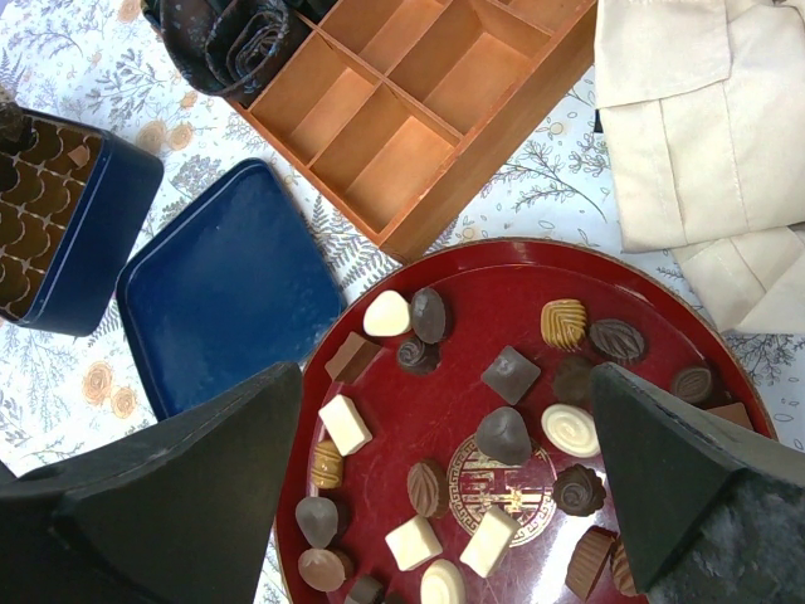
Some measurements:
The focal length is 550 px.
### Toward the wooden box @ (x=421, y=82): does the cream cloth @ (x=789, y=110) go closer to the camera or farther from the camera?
farther

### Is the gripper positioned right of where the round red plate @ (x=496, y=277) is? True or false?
false

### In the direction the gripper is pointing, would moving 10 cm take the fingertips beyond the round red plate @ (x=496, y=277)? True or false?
false

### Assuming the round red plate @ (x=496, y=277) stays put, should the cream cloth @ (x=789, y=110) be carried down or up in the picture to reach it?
down

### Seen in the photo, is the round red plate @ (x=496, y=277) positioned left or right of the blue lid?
right

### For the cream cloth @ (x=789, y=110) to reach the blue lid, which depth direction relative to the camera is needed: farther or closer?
farther

